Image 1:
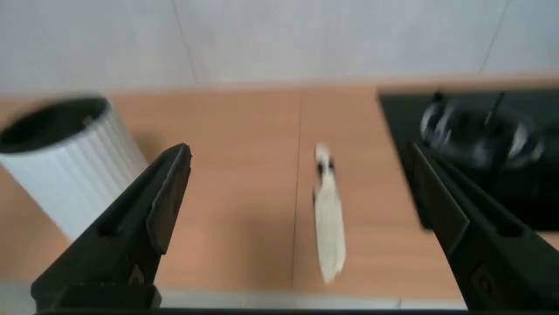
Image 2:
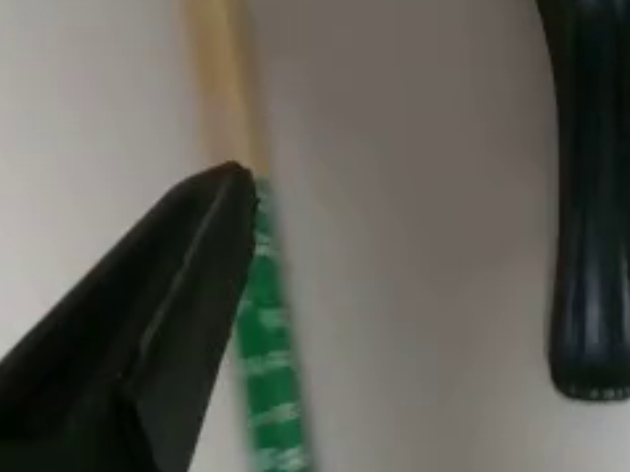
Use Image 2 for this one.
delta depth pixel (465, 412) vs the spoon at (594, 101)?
3 cm.
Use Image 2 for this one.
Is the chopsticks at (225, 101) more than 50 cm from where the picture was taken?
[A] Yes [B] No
B
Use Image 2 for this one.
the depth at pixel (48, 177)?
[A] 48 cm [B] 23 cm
B
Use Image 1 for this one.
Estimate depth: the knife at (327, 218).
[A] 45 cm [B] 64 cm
A
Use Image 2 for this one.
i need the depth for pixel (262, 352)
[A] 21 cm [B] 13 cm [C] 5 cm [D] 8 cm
A
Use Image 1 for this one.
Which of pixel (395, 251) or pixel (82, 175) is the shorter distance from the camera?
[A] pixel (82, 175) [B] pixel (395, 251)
A
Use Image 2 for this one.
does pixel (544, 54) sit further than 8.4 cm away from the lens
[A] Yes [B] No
A
